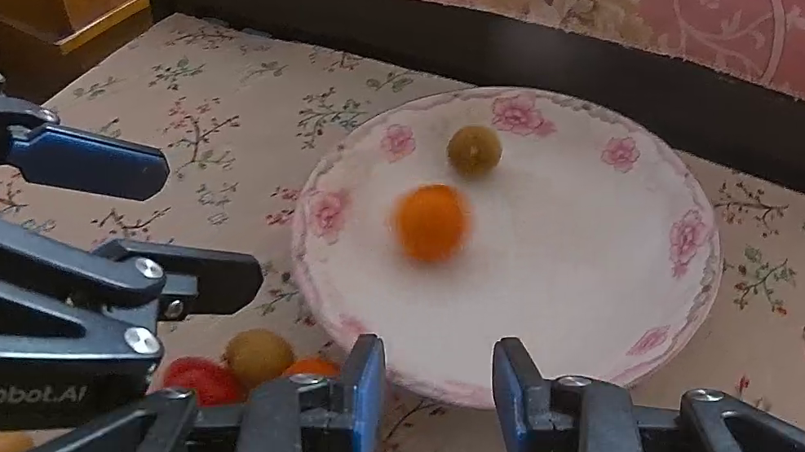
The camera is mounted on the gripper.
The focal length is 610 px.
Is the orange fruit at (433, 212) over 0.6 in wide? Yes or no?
yes
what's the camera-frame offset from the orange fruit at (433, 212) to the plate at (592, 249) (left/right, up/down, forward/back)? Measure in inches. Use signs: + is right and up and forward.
(+2.8, -0.7, +0.7)
